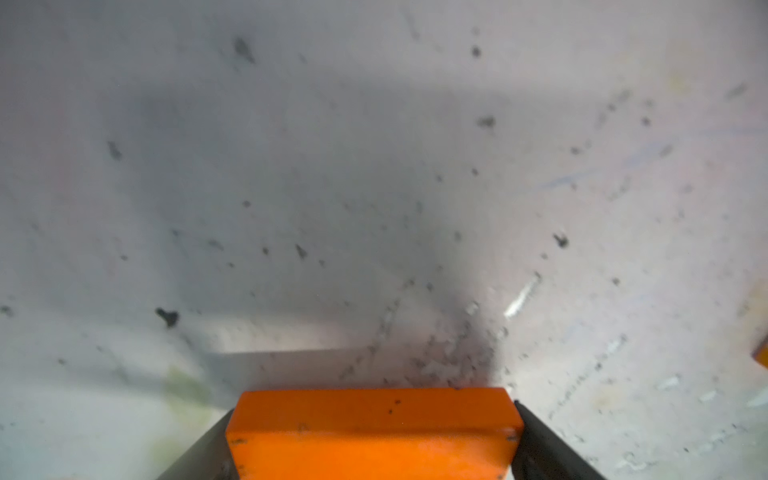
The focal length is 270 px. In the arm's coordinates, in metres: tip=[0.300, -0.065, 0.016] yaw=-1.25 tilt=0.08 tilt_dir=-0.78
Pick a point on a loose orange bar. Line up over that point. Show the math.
Loose orange bar: pixel (373, 436)
Spot straight below the gripper: (375, 409)
Error right in the image ≈ -0.002 m
Error up in the image ≈ 0.011 m (measured in the arm's xy plane; from this camera angle, the point appears below the landing spot)
Image right, in the arm's axes = (cos(yaw), sin(yaw)) = (cos(-1.25), sin(-1.25)) = (0.315, -0.949)
Image up, in the arm's axes = (-sin(yaw), cos(yaw)) = (0.949, 0.315)
Move = error right * image right + error up * image up = -0.002 * (0.315, -0.949) + 0.011 * (0.949, 0.315) = (0.010, 0.005) m
Goal = tip + move = (0.300, -0.065) + (0.010, 0.005) = (0.310, -0.060) m
Length of the move = sqrt(0.010^2 + 0.005^2) = 0.011 m
Lined up to begin with (within 0.02 m)? 0.011 < 0.02, so yes
